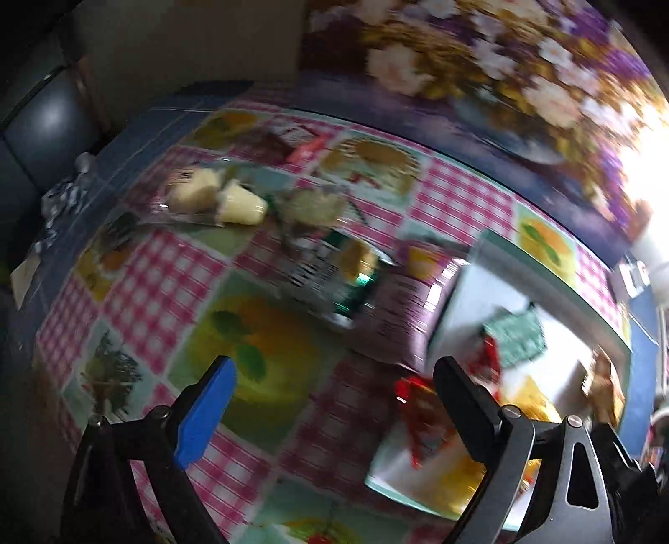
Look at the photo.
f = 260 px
[request] How wide is the pink packet seen at (393, 327) where the fingers would close on it?
[reply] approx. 49mm
[request] Straight-line distance, the green packet seen at (519, 339) to the pink packet seen at (393, 327)?
[reply] approx. 109mm
